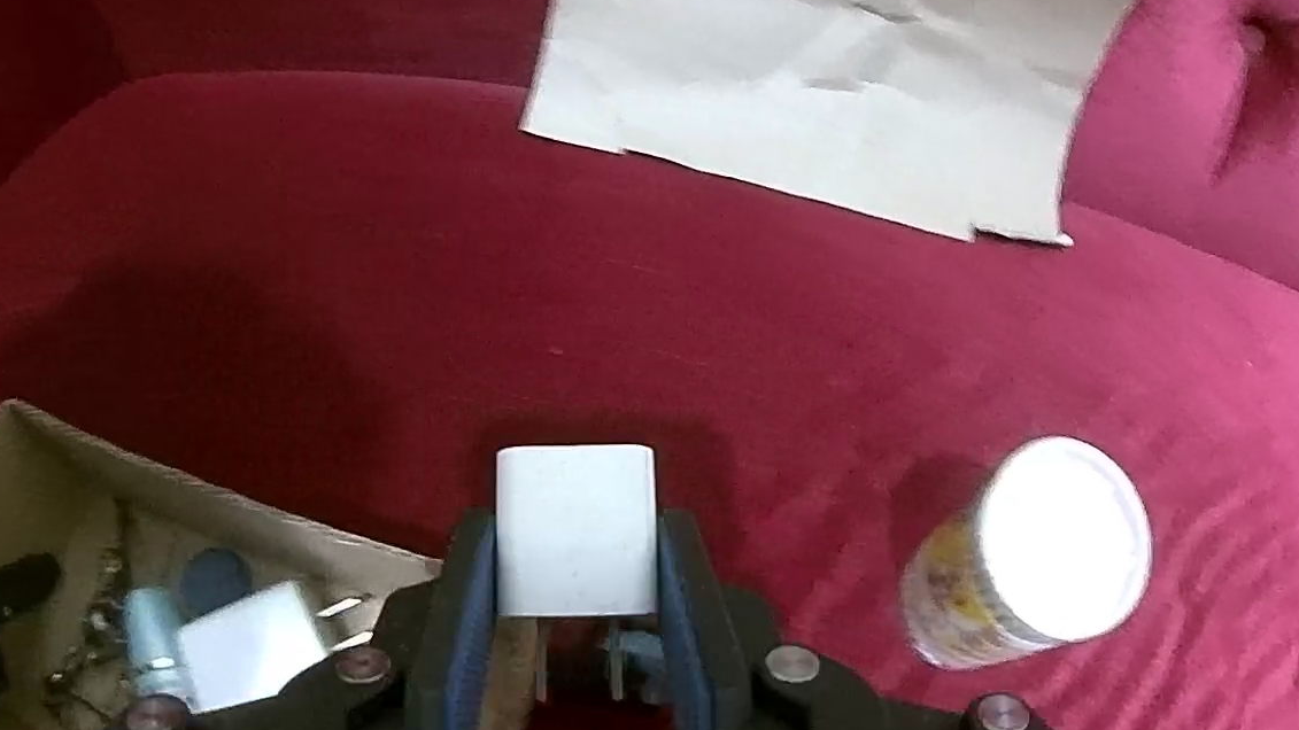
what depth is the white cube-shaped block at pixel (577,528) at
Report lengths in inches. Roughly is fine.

4 in

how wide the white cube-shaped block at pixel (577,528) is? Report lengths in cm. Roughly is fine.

3 cm

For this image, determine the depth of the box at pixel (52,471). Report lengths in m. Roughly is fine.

0.23 m

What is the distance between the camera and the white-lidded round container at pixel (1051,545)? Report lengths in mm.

162 mm

